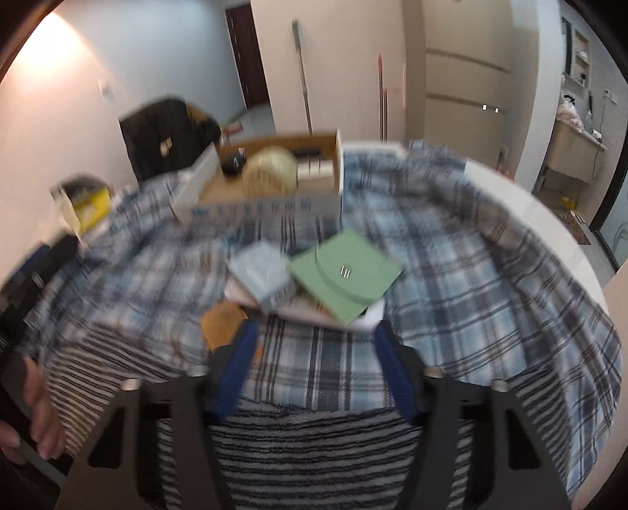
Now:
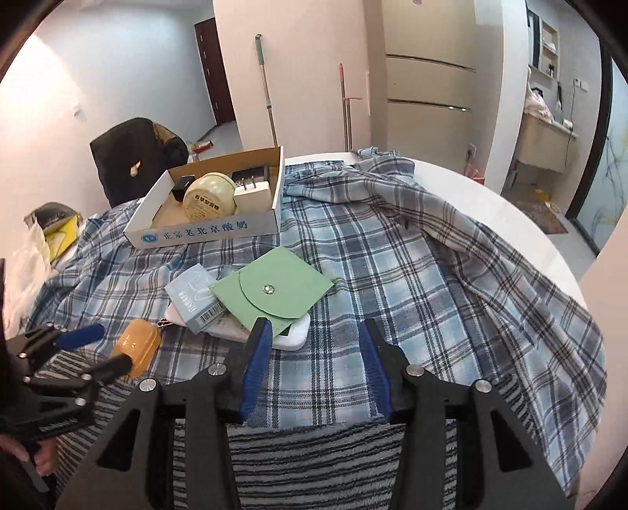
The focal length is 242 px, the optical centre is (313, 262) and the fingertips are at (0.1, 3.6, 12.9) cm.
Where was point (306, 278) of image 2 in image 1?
[379, 263]
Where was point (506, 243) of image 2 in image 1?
[547, 247]
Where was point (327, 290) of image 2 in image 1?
[397, 275]
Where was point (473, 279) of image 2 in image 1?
[521, 276]
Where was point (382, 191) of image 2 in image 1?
[442, 186]
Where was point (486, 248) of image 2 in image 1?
[534, 250]
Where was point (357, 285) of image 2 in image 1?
[421, 274]
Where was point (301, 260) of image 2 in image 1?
[370, 245]
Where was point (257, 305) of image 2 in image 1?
[333, 286]
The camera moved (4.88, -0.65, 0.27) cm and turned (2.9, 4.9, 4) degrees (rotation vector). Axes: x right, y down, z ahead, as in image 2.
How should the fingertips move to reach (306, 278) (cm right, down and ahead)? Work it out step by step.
Same point in image 1: (379, 263)
Lens distortion: small
Without the rotation = (379, 263) rotated by (-2.9, -4.9, -4) degrees = (358, 271)
Shift in x = 358 - 306 = 52 px
Pixels from centre = 358 - 313 = 45 px
Depth = (focal length * move right - pixels from centre * move ahead) / shift = (242 * 4.88 - 45 * 0.27) / 52 = (1180.96 - 12.15) / 52 = 1168.81 / 52 = 22.5 cm
Right of the camera = (x - centre x) * depth / focal length = (306 - 313) * 22.5 / 242 = -0.7 cm
Down from the camera = (y - centre y) * depth / focal length = (278 - 262) * 22.5 / 242 = 1.5 cm
Offset = (right, down, depth) - fingertips = (-0.7, 1.5, 22.5) - (0.1, 3.6, 12.9) = (-0.8, -2.1, 9.6) cm
Between the fingers? no
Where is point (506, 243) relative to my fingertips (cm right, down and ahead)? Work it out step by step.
Same point in image 1: (547, 247)
Lens distortion: too large to triangulate
Estimated depth ~ 22.3 cm
Right of the camera ~ 23.4 cm
Down from the camera ~ -2.2 cm
Offset = (right, down, depth) - fingertips = (23.4, -2.2, 22.3) - (0.1, 3.6, 12.9) = (23.3, -5.8, 9.4) cm
Between the fingers? no
